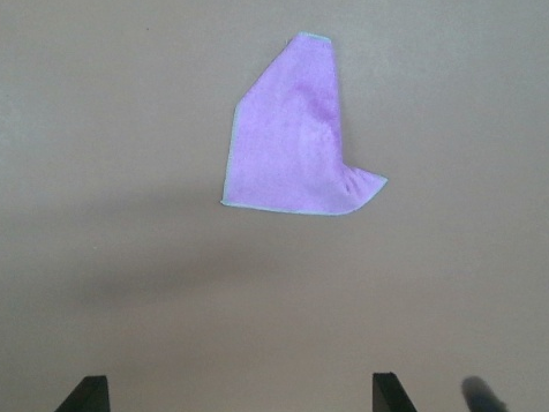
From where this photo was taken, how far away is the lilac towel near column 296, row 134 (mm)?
Close to 595 mm.
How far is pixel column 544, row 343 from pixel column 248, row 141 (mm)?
Roughly 534 mm.
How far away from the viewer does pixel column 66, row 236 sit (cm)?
That's 62.6 cm.
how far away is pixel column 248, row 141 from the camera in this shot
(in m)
0.601 m from the camera.
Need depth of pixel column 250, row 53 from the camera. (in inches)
It's 22.9 in away.
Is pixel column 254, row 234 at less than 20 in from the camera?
no
